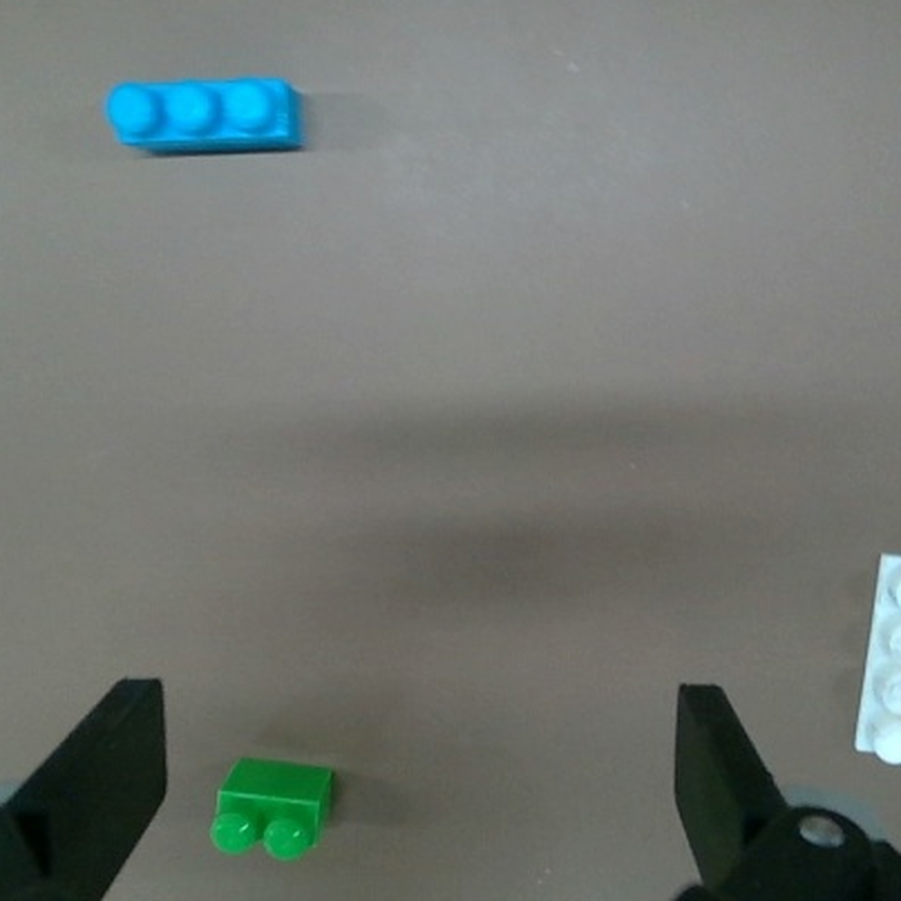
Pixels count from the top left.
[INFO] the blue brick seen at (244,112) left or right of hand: Left.
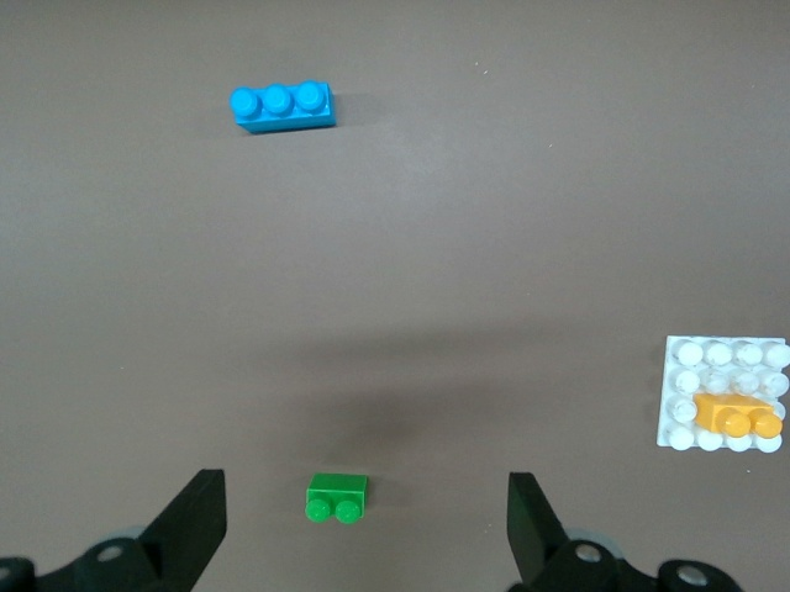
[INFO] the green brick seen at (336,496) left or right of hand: Left.
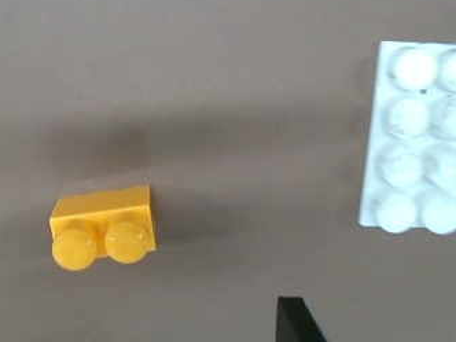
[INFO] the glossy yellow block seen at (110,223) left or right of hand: Left.
